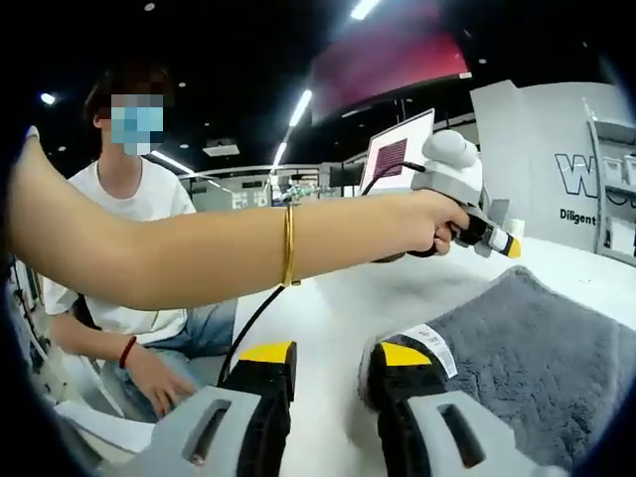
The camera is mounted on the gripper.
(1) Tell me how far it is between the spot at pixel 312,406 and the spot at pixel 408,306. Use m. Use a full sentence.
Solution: The real-world distance between the spot at pixel 312,406 and the spot at pixel 408,306 is approximately 0.202 metres.
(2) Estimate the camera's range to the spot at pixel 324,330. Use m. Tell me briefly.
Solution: The depth of the spot at pixel 324,330 is 0.238 metres.
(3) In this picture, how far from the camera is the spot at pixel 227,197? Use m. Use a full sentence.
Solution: Seen from the camera, the spot at pixel 227,197 lies at a depth of 5.513 metres.
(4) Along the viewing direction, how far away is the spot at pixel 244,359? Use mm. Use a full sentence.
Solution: From where the picture was taken, the spot at pixel 244,359 is about 84 millimetres away.
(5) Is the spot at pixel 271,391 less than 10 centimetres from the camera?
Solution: Yes
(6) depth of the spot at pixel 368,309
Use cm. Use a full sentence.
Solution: Along the camera's viewing axis, the spot at pixel 368,309 is 28.2 centimetres out.
